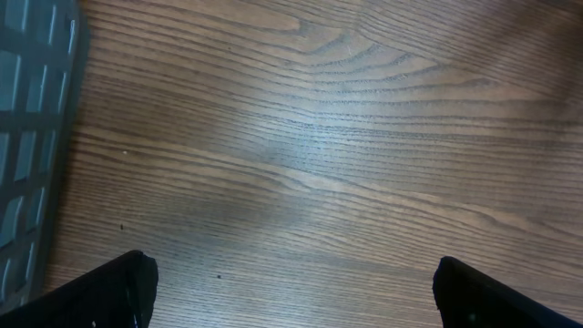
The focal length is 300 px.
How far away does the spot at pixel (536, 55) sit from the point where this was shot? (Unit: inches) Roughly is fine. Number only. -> 11
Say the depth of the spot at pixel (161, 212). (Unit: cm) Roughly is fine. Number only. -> 24
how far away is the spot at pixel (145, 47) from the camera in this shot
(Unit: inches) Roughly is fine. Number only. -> 9
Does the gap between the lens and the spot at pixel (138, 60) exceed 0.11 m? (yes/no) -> Yes
